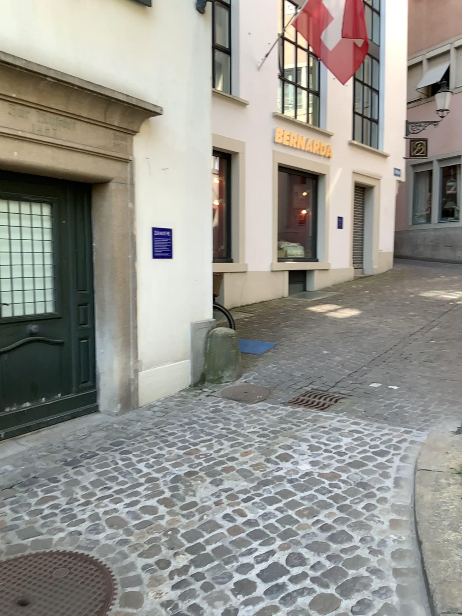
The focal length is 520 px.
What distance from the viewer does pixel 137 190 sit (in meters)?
4.43

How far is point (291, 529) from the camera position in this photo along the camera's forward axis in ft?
8.19

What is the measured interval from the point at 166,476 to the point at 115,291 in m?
1.75

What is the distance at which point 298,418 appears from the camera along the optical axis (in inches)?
161

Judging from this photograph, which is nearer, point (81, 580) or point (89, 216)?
point (81, 580)

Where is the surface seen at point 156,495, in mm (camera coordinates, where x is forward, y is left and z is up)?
(2885, 423, -1060)

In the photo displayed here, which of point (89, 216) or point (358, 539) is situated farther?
point (89, 216)

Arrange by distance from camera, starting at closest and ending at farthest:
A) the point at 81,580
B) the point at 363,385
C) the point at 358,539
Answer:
the point at 81,580 → the point at 358,539 → the point at 363,385

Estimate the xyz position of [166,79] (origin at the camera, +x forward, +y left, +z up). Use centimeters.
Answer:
(470, 60, 206)

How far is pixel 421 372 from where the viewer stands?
499 centimetres

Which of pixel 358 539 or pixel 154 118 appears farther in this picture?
pixel 154 118

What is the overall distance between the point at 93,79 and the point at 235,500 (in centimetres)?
310

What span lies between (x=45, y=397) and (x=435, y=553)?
9.93 ft

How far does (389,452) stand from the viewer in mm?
3309

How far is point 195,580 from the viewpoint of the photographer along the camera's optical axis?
215cm

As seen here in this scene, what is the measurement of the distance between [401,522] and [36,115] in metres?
3.37

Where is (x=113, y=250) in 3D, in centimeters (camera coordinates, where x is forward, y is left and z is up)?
(426, 98, 46)

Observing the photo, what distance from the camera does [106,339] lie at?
4336 millimetres

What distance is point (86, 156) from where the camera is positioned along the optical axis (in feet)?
12.9

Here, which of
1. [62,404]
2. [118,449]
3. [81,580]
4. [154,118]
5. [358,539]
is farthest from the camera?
[154,118]

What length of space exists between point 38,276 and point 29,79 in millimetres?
1419

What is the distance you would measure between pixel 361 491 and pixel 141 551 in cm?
122

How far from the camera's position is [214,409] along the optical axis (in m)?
4.46
